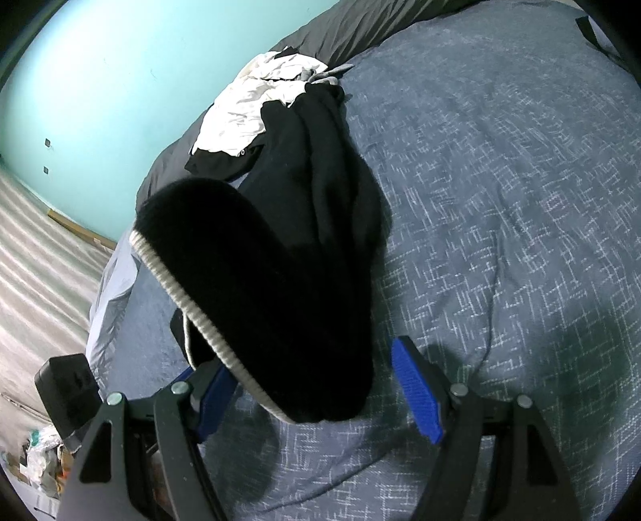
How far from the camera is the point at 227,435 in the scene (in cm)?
19.9

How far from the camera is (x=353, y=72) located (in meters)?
0.426

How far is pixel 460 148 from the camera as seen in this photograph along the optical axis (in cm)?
16.6

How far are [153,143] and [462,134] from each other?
1.393 metres

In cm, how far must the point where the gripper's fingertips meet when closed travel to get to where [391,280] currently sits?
6.9

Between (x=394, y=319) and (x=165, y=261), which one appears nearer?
(x=165, y=261)

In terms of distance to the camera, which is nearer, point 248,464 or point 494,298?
point 494,298

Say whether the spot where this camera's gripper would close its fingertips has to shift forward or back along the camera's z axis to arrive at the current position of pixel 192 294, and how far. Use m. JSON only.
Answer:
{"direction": "back", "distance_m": 0.050}

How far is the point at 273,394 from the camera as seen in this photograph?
0.328 feet

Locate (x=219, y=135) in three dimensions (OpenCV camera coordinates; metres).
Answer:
(-0.252, -0.351, 0.517)

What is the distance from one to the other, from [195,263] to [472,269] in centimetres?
14.9

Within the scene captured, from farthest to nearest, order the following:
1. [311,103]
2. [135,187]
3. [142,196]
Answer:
[135,187] > [142,196] > [311,103]

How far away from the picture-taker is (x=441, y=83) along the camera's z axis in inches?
8.42

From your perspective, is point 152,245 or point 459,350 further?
point 459,350

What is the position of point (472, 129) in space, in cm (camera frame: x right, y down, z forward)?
(13.9, -13.1, 16.2)

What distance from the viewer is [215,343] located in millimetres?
85

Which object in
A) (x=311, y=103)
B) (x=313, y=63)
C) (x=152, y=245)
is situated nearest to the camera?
(x=152, y=245)

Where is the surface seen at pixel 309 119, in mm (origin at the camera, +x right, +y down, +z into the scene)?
(-14, -222, 304)

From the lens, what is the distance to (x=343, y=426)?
0.137 m

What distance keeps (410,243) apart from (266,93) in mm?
555

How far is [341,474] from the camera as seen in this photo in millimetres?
116

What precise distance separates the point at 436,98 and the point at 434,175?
5.30 inches

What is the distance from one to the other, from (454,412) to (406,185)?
0.587 feet

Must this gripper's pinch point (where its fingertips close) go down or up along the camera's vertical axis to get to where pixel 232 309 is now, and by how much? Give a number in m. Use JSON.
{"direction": "up", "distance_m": 0.023}

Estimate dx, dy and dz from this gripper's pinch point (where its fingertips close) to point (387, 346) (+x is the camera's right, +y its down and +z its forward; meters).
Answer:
(0.042, 0.010, 0.018)

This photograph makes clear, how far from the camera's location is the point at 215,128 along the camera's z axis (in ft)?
1.697

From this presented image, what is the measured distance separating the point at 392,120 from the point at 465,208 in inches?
6.60
